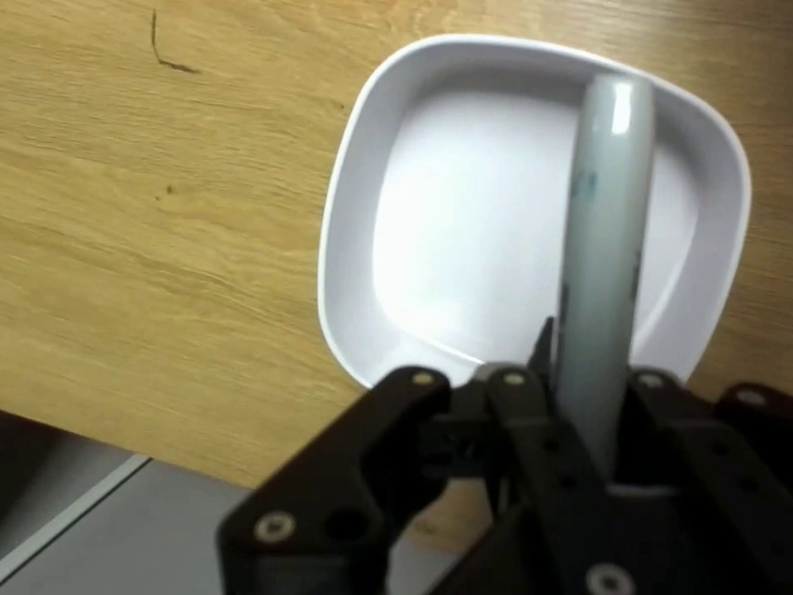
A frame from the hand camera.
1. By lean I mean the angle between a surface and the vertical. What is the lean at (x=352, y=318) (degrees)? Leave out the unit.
13
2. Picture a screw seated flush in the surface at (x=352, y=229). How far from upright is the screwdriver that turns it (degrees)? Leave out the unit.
76
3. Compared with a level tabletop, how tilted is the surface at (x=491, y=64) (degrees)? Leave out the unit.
78
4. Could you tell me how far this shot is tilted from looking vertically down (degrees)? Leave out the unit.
22
